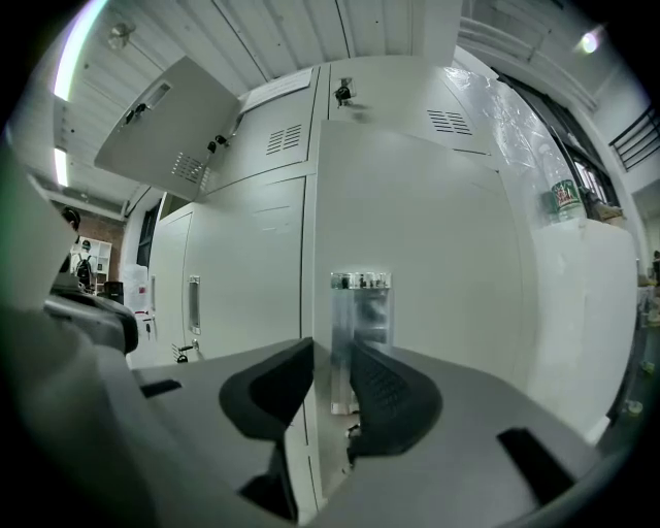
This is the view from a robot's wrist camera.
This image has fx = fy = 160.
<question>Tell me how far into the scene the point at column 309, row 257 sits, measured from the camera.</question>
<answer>Somewhere near 193 mm.</answer>
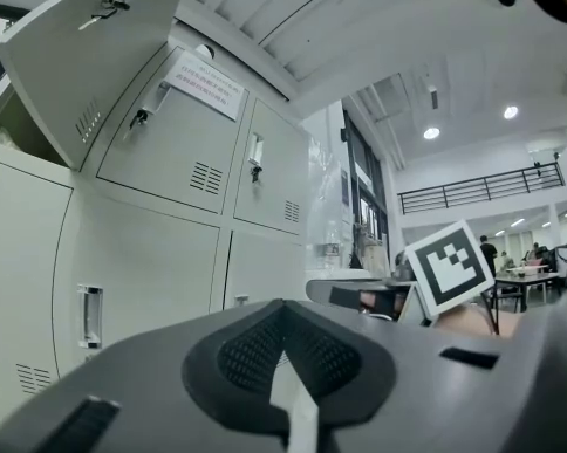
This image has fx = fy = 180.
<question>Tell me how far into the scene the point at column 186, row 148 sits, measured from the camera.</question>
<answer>Somewhere near 339 mm.</answer>
